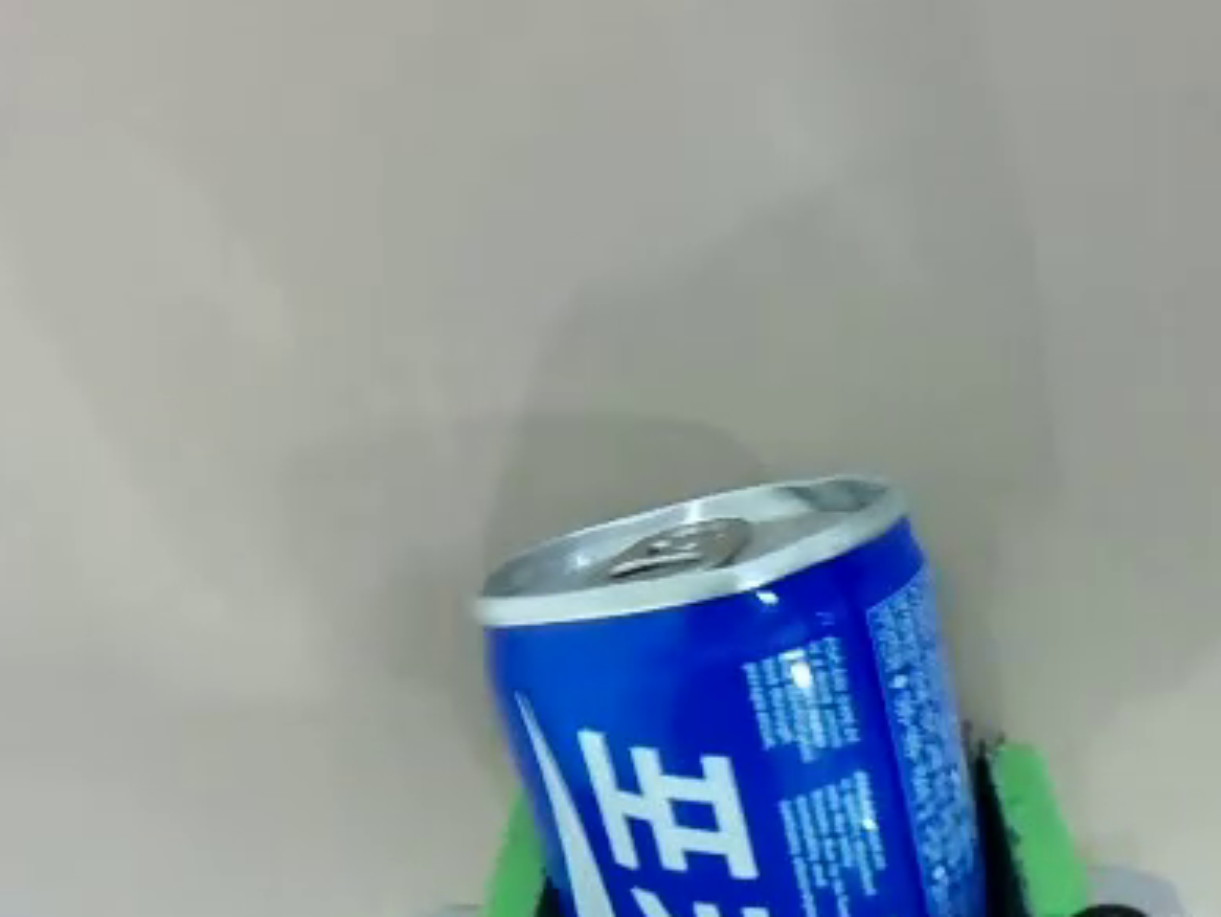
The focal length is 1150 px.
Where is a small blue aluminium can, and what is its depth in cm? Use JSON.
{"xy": [723, 686], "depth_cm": 9.9}
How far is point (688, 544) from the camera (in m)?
0.12
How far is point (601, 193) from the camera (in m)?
0.15
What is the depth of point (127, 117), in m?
0.15
